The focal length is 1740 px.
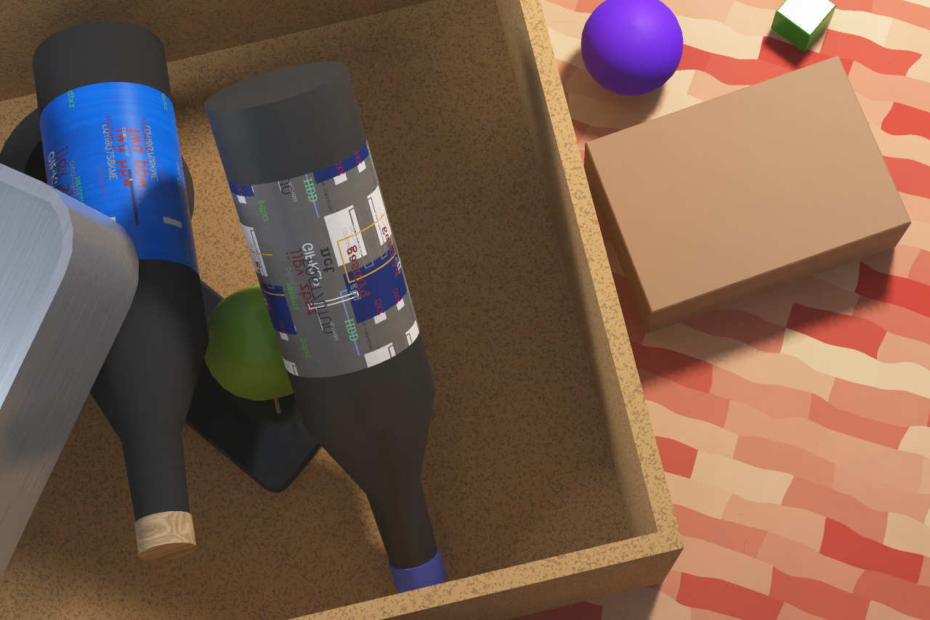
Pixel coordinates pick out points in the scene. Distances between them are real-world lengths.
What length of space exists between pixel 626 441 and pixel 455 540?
0.525 feet

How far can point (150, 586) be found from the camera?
1021 mm

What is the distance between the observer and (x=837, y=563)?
100.8 cm

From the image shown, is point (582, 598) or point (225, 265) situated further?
point (225, 265)

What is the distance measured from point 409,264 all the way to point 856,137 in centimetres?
27.8

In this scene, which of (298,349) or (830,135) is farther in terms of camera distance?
(830,135)

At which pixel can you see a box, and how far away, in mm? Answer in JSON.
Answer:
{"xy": [744, 194], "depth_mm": 1015}

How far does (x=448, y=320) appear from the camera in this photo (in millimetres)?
1053

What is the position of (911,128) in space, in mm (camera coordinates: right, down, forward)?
(276, -112, 1073)

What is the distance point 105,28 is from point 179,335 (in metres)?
0.19

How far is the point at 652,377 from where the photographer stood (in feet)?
3.42

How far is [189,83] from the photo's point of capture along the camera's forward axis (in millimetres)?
1100

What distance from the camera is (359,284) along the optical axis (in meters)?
0.90

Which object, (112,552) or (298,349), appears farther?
(112,552)

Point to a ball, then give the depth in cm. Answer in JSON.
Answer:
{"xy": [631, 46], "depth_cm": 103.2}

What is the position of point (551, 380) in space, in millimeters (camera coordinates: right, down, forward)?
(52, 42, 1041)

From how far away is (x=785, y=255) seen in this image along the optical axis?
1004 mm

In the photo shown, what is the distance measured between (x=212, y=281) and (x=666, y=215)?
0.920 feet

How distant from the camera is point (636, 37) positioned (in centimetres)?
103.1
